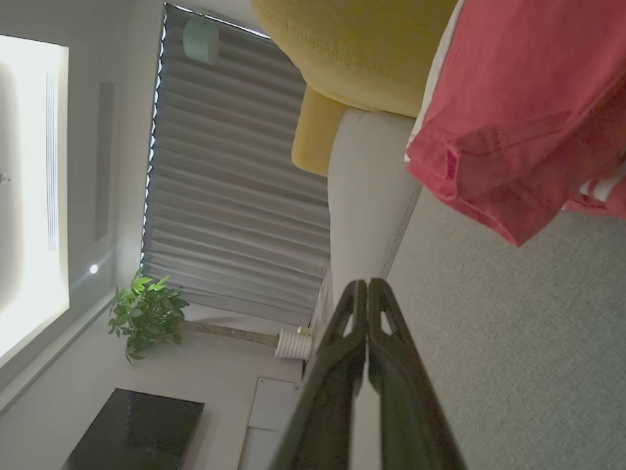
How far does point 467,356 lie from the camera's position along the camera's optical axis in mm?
220

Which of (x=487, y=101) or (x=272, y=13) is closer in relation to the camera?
(x=487, y=101)

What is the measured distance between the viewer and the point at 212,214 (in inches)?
163.92

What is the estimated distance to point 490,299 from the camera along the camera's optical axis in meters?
0.21

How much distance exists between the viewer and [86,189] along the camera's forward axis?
362.0 centimetres

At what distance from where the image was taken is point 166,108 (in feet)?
12.52

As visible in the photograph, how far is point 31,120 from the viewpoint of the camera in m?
2.82

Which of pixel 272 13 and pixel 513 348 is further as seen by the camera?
pixel 272 13

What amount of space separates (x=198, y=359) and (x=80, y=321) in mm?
1337

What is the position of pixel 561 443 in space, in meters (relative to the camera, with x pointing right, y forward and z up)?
(0.113, 0.138, -0.095)

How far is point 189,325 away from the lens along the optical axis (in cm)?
390.0

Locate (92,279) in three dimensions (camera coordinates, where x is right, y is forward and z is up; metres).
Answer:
(-2.355, 4.096, -0.488)

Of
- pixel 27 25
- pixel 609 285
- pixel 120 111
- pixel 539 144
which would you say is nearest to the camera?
pixel 539 144

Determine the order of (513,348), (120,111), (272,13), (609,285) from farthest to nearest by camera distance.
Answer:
(120,111) → (272,13) → (513,348) → (609,285)

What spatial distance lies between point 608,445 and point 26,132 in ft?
11.58

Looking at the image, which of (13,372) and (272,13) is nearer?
(272,13)

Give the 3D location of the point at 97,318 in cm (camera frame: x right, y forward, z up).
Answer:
(-228.1, 401.4, -90.2)

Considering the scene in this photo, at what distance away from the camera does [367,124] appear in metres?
1.28

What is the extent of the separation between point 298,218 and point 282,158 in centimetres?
68.0

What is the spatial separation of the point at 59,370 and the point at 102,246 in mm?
1340

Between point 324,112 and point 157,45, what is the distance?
188.9 cm

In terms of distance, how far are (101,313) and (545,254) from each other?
4711 mm

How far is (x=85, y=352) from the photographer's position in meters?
3.57
